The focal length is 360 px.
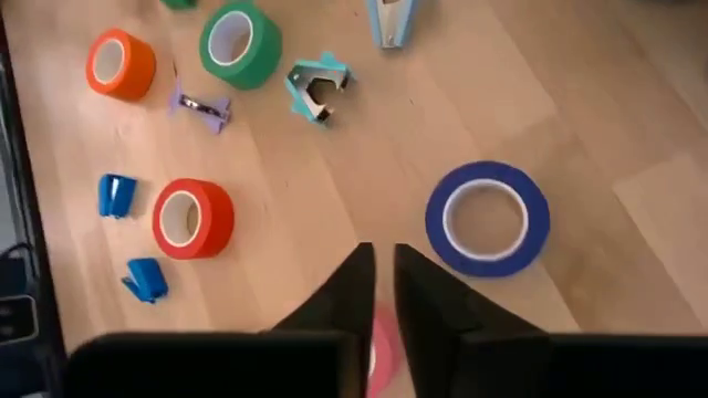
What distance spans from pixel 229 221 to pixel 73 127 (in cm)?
24.7

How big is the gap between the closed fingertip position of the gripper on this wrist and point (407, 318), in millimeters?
23

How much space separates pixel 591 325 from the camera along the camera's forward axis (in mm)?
185

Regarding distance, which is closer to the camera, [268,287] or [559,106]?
[559,106]

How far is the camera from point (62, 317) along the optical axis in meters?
0.357

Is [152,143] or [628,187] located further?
[152,143]

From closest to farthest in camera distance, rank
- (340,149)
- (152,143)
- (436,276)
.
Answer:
(436,276) → (340,149) → (152,143)

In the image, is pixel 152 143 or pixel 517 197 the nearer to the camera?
pixel 517 197

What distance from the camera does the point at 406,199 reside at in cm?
23.0

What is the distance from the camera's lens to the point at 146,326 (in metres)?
0.310

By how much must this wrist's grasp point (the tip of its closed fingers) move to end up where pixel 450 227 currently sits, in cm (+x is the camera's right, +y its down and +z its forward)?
(4.5, -0.1, 9.8)

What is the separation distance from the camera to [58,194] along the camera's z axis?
15.02 inches

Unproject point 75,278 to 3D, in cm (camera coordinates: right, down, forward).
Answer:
(-27.8, 8.1, 35.6)

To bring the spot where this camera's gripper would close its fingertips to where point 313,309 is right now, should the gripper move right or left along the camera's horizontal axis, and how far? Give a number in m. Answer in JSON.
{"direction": "left", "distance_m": 0.018}

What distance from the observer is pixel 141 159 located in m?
0.334

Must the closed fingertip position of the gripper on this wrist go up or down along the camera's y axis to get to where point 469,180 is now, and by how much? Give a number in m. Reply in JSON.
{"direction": "up", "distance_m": 0.028}

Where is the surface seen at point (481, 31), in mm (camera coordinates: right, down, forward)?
(79, -103, 221)

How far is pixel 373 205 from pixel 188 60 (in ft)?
0.728

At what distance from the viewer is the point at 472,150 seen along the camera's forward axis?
21.6 centimetres

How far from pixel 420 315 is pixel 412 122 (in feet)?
0.566

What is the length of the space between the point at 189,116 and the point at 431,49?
0.696 ft

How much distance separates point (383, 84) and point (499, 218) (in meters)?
0.115

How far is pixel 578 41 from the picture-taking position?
19.9 cm

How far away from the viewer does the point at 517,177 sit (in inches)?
7.44

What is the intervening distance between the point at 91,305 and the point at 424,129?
350 mm

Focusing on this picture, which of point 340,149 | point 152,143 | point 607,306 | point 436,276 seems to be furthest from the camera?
point 152,143

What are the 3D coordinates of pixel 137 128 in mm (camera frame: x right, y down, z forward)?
(-205, -65, 339)
